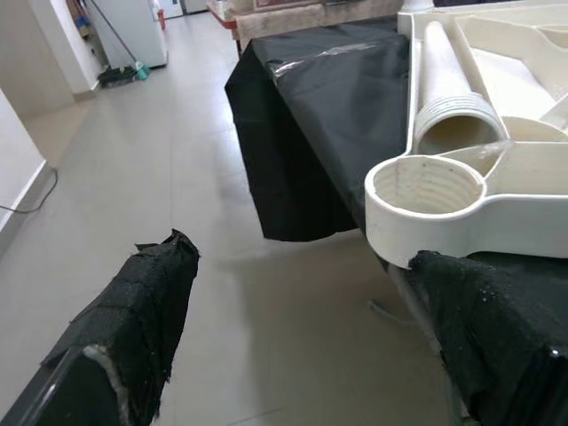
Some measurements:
Between the surface at (398, 243) and the surface at (279, 69), which is at greater depth? Answer: The surface at (279, 69)
Between the surface at (528, 31) and the surface at (249, 345), which is at greater depth? Answer: The surface at (249, 345)
Between the surface at (115, 405) and the surface at (264, 201), which is at greater depth? Answer: The surface at (264, 201)
Where along the depth axis is the surface at (295, 96), counting from the camera? Answer: 16.5 inches
